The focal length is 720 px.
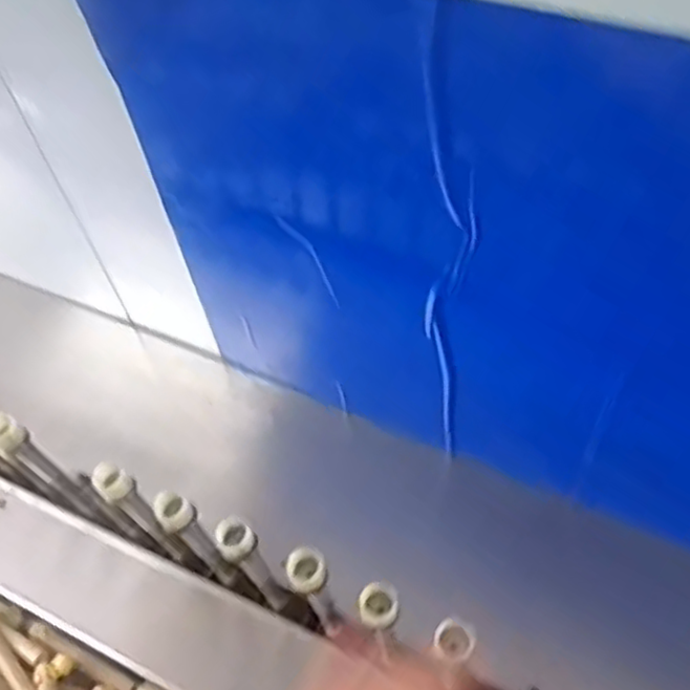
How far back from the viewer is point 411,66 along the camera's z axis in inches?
26.22

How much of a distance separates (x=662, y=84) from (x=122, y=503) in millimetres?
662

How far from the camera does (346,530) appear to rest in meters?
0.821

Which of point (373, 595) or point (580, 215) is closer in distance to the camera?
point (373, 595)

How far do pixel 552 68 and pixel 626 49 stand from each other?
7.9cm

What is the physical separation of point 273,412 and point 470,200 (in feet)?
1.039

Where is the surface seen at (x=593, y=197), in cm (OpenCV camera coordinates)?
(27.8, -16.5, 81.0)

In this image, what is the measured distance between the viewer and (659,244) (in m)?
0.820

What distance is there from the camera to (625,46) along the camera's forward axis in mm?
741

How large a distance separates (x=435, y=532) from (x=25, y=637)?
419 mm

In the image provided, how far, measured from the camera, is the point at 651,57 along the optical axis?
0.737m

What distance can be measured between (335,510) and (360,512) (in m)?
0.031

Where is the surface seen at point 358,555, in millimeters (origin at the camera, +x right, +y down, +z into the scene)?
(15, 239, 822)

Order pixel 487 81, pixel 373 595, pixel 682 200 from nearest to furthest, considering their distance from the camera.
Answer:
1. pixel 373 595
2. pixel 487 81
3. pixel 682 200

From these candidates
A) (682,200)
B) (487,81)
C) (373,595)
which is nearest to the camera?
(373,595)

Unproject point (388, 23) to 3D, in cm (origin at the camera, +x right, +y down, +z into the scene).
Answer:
(3.7, -27.7, 62.2)

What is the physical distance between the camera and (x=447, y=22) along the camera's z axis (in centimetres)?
67.3

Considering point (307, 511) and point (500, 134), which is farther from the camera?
point (307, 511)

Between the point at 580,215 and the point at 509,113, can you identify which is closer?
the point at 509,113

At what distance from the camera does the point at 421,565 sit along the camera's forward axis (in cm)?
80.8

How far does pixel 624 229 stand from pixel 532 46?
0.759ft

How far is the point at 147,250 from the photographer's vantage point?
1.519 metres

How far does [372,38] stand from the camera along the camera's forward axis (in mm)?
636
